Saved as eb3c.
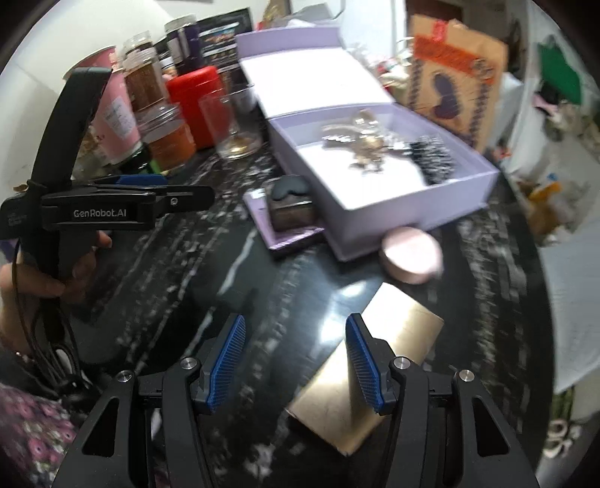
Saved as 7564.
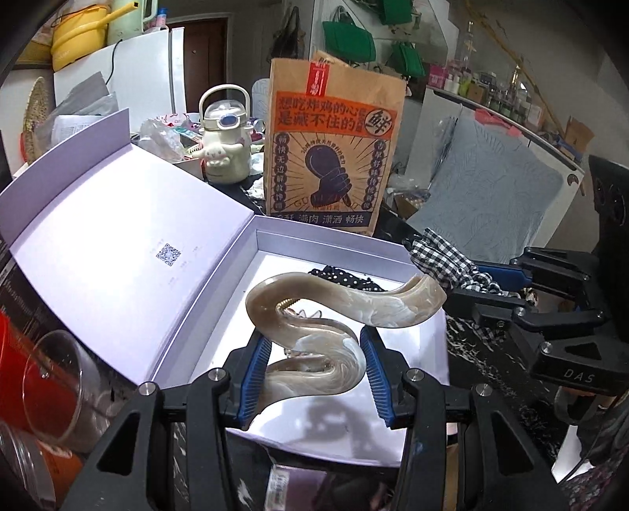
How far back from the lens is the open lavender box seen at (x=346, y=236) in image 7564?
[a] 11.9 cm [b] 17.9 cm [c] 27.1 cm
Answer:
[c] 27.1 cm
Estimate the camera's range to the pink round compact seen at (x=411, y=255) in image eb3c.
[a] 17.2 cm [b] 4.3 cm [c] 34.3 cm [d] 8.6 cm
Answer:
[a] 17.2 cm
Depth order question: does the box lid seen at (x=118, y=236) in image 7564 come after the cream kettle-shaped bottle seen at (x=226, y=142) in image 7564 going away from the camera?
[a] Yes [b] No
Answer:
[b] No
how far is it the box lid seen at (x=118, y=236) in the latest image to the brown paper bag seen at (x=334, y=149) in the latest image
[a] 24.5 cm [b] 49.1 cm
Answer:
[a] 24.5 cm
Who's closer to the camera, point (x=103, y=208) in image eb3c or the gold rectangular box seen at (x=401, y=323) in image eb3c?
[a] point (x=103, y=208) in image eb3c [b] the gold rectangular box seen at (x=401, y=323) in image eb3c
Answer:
[a] point (x=103, y=208) in image eb3c
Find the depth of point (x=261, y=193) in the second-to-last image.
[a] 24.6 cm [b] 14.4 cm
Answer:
[a] 24.6 cm
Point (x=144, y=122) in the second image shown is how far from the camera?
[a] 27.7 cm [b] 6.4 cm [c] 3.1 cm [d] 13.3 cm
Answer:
[a] 27.7 cm
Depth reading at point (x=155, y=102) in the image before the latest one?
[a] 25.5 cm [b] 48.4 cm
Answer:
[a] 25.5 cm
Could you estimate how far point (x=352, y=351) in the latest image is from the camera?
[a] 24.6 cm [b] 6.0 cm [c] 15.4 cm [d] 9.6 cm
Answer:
[d] 9.6 cm
